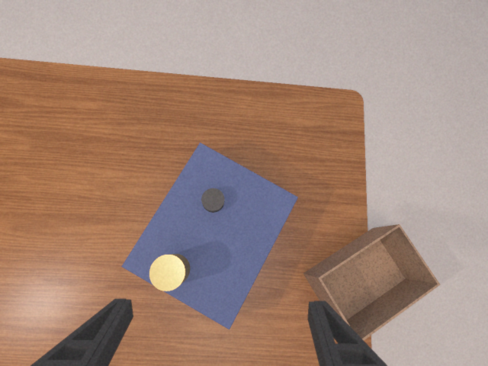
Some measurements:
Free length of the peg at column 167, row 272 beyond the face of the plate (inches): 1.4 inches
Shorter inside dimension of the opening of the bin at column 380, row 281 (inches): 2.2 inches
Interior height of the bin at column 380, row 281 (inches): 1.8 inches
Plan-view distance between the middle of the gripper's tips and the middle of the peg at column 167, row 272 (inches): 1.4 inches
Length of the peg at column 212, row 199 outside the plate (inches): 0.5 inches
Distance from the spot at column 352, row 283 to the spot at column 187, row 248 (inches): 6.5 inches
